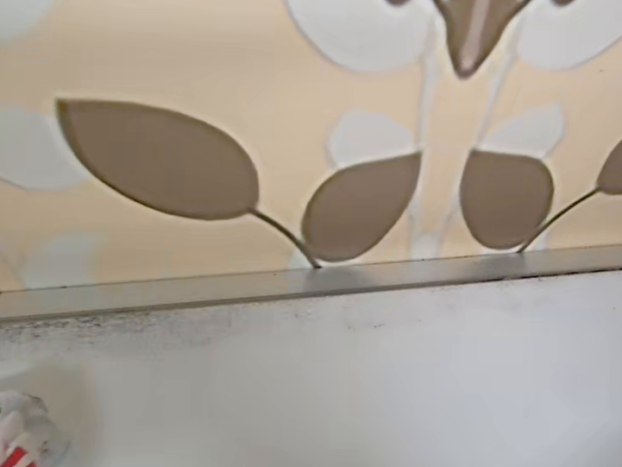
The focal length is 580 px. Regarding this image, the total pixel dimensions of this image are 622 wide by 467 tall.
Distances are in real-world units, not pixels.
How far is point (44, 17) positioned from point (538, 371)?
1.054 ft

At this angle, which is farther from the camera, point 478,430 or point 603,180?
point 603,180

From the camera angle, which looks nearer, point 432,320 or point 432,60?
point 432,60

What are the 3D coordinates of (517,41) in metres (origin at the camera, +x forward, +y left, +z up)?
(0.317, -0.113, 0.095)

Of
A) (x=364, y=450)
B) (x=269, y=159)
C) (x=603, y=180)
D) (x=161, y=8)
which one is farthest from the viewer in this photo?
(x=603, y=180)

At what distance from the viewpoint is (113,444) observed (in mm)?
327

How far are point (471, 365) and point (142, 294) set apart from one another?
0.737 feet

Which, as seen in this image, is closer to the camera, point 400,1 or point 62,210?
point 400,1

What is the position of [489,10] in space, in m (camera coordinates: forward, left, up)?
(0.303, -0.093, 0.104)

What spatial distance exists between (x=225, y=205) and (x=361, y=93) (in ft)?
0.359

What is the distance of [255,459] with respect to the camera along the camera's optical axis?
1.048 ft

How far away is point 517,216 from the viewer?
412 mm

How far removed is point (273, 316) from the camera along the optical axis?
0.382m

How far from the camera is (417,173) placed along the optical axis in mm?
376

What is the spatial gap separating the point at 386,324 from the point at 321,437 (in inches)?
3.42

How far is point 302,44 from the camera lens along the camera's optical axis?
1.012 ft

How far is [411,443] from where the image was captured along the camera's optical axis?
32.4 cm

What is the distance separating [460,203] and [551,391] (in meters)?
0.134

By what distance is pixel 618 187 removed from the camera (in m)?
0.402

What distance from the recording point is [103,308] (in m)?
0.398

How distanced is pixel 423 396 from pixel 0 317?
27.4cm

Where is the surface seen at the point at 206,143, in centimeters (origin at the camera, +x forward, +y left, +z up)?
(34.4, 5.5, 4.4)

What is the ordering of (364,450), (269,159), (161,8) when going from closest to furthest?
(161,8)
(364,450)
(269,159)
